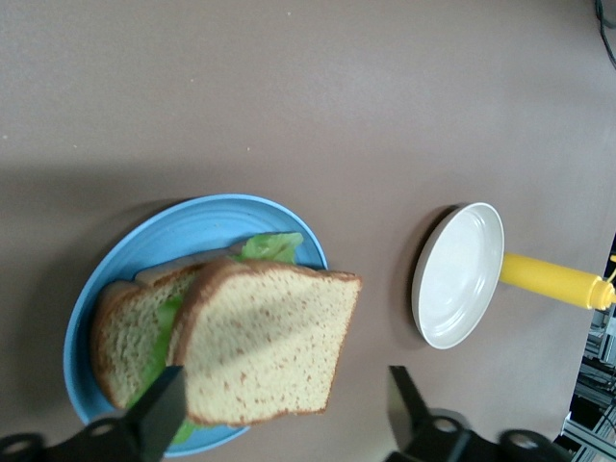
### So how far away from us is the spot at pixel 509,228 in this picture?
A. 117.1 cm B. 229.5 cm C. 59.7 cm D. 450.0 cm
C

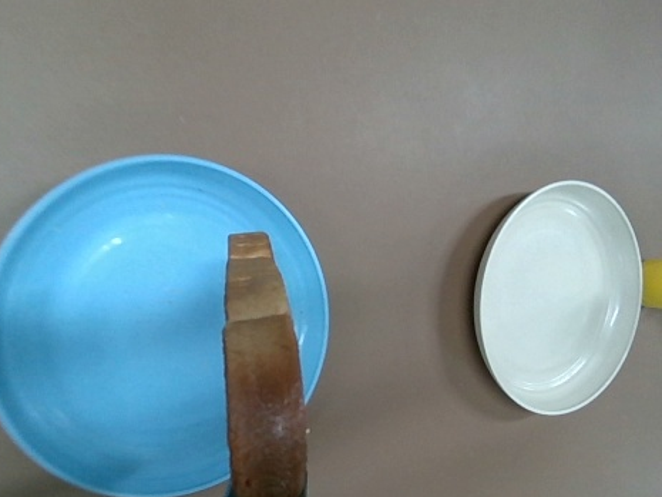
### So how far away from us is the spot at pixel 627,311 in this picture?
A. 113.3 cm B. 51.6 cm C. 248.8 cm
B

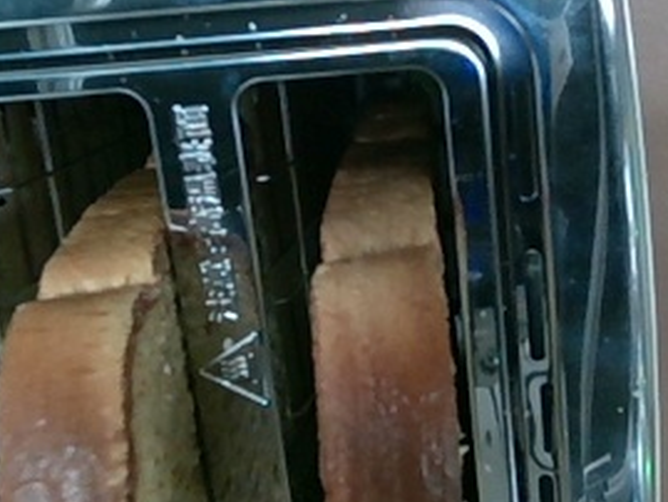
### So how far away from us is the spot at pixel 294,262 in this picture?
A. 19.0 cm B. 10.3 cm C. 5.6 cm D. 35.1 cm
A

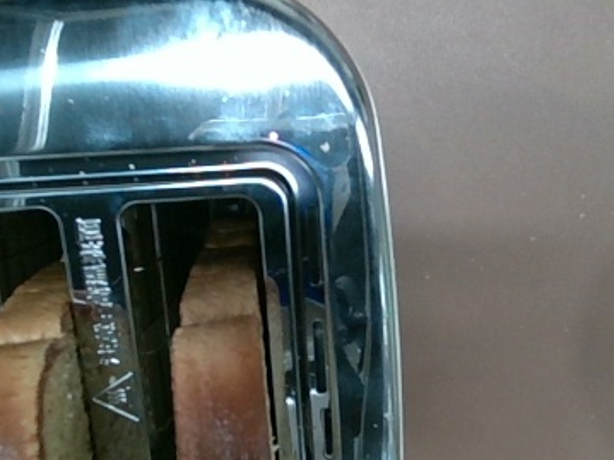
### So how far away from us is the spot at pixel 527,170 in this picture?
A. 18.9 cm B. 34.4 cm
B

